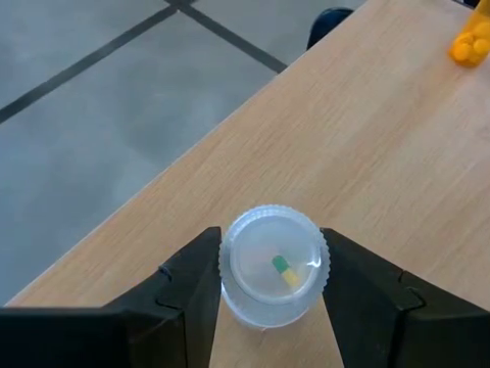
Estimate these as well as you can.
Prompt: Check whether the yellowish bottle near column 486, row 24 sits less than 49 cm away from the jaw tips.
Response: Yes.

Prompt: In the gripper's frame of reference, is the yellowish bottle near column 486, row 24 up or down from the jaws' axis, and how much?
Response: Up by 8.3 cm.

